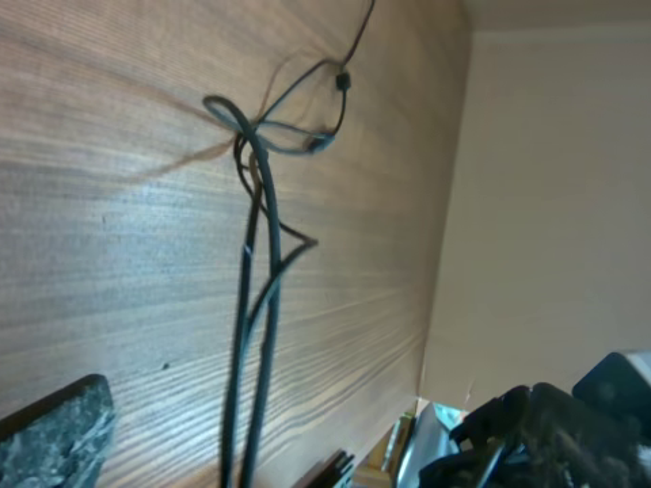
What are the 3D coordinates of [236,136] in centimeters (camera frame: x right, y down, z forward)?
(-6.5, -7.9, 32.4)

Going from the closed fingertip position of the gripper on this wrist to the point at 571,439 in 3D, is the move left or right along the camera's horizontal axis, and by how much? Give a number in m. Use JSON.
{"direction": "right", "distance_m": 0.045}

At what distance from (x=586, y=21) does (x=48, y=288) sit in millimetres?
942

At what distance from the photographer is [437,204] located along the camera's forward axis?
839 mm

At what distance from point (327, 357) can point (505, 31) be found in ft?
2.436

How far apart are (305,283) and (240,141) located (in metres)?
0.173

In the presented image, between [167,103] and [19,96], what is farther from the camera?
[167,103]

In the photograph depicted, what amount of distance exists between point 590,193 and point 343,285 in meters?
0.563

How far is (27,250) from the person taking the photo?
21.0 cm

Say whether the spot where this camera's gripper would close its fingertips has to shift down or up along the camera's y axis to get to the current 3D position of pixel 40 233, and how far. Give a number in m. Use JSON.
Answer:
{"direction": "up", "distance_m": 0.039}

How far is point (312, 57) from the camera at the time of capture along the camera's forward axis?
0.395 m

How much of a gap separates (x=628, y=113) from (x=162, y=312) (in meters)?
0.861

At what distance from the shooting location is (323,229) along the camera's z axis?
0.465 meters

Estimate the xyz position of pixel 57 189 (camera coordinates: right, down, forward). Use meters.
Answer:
(-0.133, -0.027, 0.217)

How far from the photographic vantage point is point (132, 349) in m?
0.273

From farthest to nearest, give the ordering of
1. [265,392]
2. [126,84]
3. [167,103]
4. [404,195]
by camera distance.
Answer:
[404,195], [265,392], [167,103], [126,84]

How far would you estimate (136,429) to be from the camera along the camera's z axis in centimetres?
28.6

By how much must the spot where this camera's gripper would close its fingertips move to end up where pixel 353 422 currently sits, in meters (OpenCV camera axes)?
(0.042, 0.227, 0.546)

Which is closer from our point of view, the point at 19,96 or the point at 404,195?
the point at 19,96

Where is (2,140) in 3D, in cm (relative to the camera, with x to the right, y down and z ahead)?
(-14.3, -4.6, 19.3)

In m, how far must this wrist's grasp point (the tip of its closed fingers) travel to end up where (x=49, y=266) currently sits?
0.188

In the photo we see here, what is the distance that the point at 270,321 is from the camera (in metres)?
0.404

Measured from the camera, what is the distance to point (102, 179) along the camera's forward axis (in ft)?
0.779

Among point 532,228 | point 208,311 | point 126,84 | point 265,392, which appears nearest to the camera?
point 126,84

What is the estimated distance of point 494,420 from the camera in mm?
264

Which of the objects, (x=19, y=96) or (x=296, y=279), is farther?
(x=296, y=279)

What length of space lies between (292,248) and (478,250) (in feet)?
1.943
